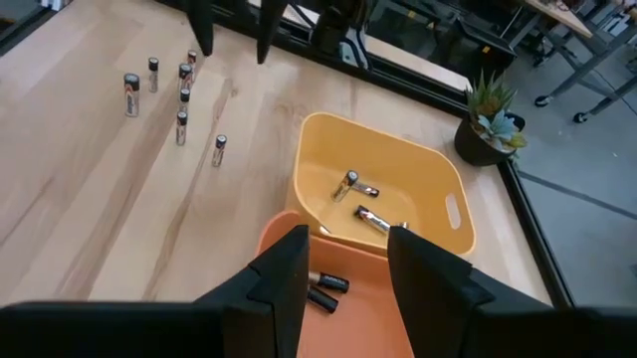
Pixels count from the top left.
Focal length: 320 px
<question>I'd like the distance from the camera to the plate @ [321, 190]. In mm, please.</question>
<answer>This photo doesn't show any plate.</answer>
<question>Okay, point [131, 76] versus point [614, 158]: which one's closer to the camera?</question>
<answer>point [131, 76]</answer>
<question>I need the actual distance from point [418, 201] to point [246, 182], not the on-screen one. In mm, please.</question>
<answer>223 millimetres</answer>
